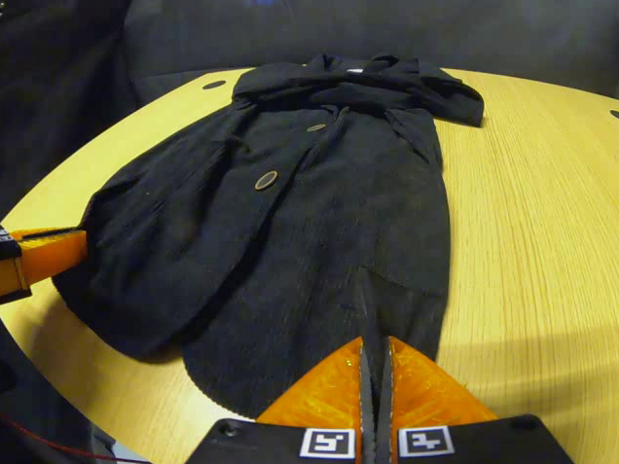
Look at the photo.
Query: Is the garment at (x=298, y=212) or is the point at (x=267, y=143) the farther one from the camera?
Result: The farther one is the point at (x=267, y=143).
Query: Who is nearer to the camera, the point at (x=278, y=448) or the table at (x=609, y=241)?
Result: Pretty sure it's the point at (x=278, y=448).
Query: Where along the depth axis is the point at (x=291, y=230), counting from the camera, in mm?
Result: The camera is 220 millimetres from the point at (x=291, y=230).
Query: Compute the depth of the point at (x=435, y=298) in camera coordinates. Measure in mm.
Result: It's about 165 millimetres away.
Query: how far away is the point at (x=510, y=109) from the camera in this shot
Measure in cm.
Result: About 35.9 centimetres from the camera.
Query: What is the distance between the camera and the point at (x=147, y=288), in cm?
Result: Close to 19.5 centimetres.
